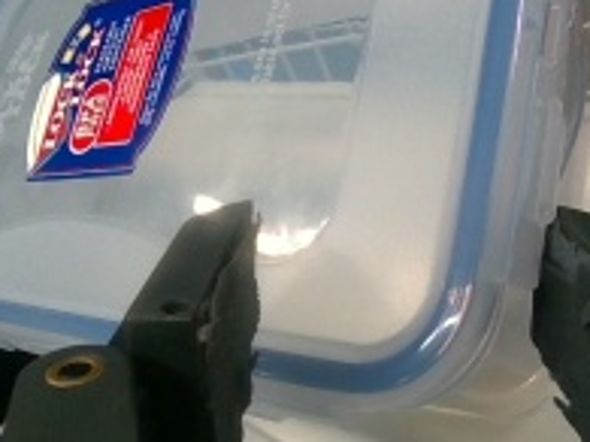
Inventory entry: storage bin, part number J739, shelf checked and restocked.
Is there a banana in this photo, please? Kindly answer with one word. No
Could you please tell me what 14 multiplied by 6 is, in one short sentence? 14 multiplied by 6 is 84.
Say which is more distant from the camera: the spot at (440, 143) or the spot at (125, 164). the spot at (125, 164)
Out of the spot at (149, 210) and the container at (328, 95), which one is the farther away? the spot at (149, 210)
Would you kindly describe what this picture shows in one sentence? A clear plastic container with a blue seal and a blue and red label sits close to the dark jaws of a gripper.
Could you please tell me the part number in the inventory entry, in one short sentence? The part number is J739.
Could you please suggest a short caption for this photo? Clear container near gripper jaws
